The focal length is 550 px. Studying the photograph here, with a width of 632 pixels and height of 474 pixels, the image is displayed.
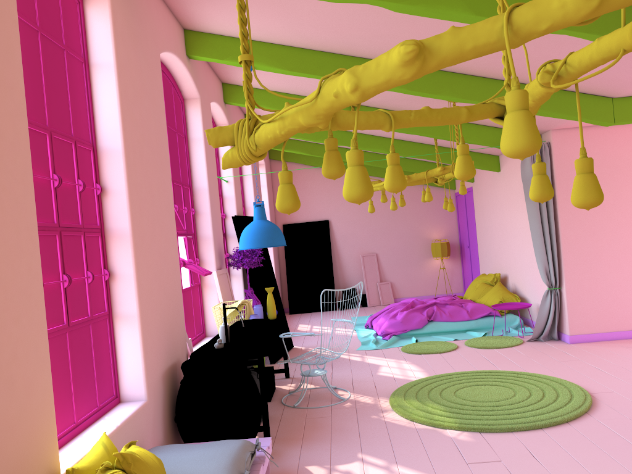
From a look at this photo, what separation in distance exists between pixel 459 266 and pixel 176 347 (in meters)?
10.0

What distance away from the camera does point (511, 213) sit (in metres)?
9.41

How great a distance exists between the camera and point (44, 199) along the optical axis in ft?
10.2

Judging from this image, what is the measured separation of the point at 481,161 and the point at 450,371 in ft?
15.1

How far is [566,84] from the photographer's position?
1690 mm

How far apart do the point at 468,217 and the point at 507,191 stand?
9.78 ft

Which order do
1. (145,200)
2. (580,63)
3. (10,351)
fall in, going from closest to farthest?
(580,63), (10,351), (145,200)

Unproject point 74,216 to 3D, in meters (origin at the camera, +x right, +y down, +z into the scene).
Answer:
(-1.53, -0.17, 3.47)

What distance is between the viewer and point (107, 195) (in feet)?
12.7

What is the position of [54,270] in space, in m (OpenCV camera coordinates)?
(-1.51, 0.15, 3.16)

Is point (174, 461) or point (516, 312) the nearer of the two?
point (174, 461)

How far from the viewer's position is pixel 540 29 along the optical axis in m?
1.39

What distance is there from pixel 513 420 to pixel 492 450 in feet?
1.79

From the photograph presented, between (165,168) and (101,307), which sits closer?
(101,307)

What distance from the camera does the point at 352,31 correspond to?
17.0 feet

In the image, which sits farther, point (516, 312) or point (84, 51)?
point (516, 312)

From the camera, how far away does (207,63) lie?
277 inches

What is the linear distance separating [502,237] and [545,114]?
4.46 meters

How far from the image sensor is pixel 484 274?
10.8 meters

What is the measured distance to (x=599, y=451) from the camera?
3992 mm

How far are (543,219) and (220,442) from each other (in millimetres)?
5726

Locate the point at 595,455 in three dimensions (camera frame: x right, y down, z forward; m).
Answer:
(2.00, 1.52, 3.93)

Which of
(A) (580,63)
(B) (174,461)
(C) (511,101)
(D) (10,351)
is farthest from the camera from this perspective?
(B) (174,461)
